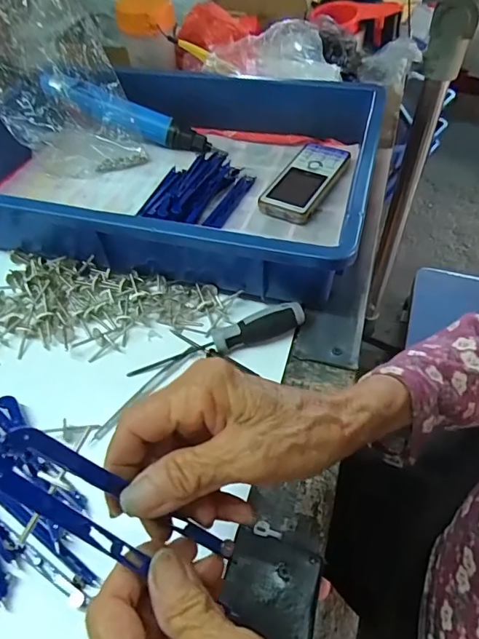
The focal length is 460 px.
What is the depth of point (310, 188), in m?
0.49
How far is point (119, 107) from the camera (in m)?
0.54
